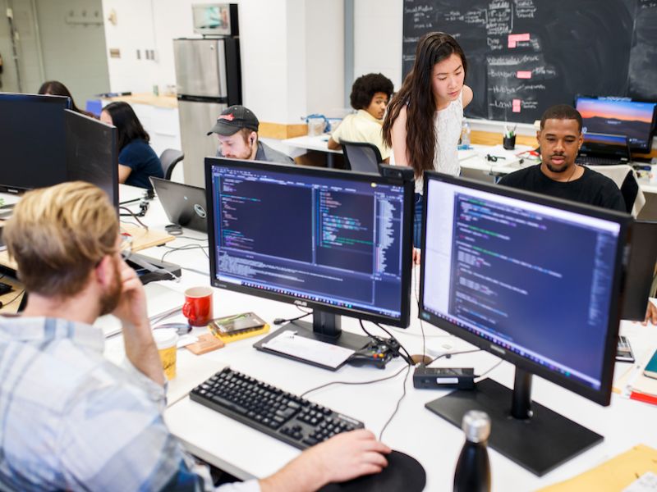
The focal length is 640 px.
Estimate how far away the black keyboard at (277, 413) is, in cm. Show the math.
Endpoints: (190, 393), (363, 427)
Real span ~ 38.2 cm
Apparent span = sqrt((363 - 190)**2 + (427 - 393)**2) = 176 px
Depth = focal length * real span / apparent span = 640 * 38.2 / 176 = 138.9 cm
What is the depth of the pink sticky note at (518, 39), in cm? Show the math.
Endpoints: (507, 41), (530, 40)
Real span ~ 16.3 cm
Apparent span = sqrt((530 - 507)**2 + (41 - 40)**2) = 23 px
Depth = focal length * real span / apparent span = 640 * 16.3 / 23 = 453.6 cm
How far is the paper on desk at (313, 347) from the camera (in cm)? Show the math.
Endpoints: (271, 338), (345, 361)
Real span ~ 20.1 cm
Apparent span = sqrt((345 - 271)**2 + (361 - 338)**2) = 77 px
Depth = focal length * real span / apparent span = 640 * 20.1 / 77 = 167.1 cm
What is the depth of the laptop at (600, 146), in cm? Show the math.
Endpoints: (579, 150), (630, 155)
Real span ~ 33.3 cm
Apparent span = sqrt((630 - 579)**2 + (155 - 150)**2) = 51 px
Depth = focal length * real span / apparent span = 640 * 33.3 / 51 = 417.9 cm
